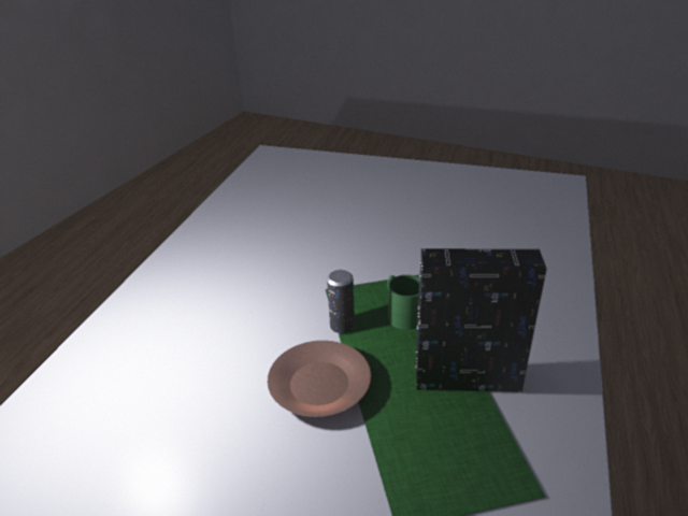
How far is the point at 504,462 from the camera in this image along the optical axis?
95.0 centimetres

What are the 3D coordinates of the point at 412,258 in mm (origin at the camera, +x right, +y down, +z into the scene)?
(168, 1, 1439)

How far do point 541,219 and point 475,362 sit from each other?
2.206ft

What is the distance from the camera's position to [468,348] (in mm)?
1017

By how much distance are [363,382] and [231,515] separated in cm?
32.5

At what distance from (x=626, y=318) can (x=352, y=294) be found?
185.5 centimetres

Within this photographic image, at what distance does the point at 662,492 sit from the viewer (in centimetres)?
186.8

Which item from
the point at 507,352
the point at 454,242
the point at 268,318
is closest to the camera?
the point at 507,352

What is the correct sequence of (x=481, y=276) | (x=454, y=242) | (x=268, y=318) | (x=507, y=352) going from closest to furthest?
(x=481, y=276)
(x=507, y=352)
(x=268, y=318)
(x=454, y=242)

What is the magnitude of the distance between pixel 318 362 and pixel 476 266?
1.292ft

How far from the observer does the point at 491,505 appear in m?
0.889

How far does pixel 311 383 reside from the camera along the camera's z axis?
1.103 metres

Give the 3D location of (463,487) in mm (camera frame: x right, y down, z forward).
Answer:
(188, 360, 916)

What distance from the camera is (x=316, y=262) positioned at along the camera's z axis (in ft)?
4.719

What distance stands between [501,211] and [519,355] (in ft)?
2.214

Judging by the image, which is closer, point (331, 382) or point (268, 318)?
point (331, 382)

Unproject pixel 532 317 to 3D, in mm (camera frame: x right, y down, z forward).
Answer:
(313, 99, 968)

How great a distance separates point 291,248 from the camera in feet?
4.899

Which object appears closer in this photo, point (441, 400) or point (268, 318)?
point (441, 400)

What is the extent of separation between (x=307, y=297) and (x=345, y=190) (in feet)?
1.674

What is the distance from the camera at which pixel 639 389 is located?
222.2cm

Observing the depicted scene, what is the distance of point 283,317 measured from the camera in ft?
4.174

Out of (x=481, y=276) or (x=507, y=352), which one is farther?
(x=507, y=352)
